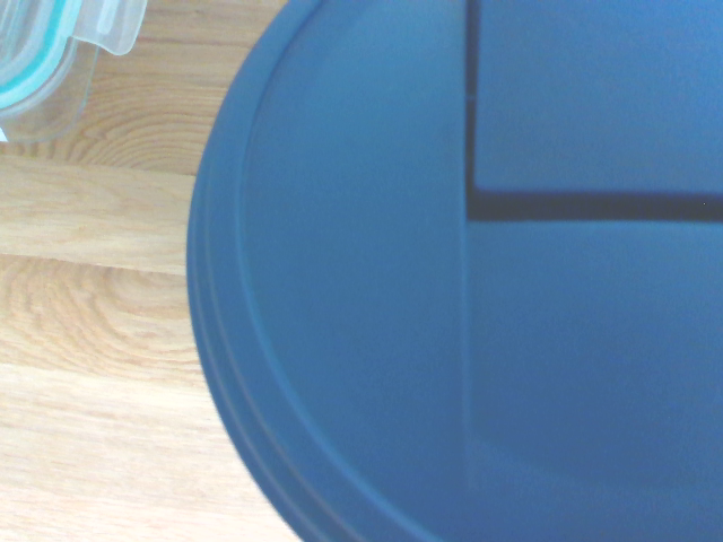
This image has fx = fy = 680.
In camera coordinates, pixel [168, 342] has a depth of 12 in.
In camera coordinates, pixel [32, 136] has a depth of 13 in.
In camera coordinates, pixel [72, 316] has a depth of 12 in.
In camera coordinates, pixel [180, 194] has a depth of 13 in.
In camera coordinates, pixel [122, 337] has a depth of 12 in.
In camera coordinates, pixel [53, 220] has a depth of 13 in.
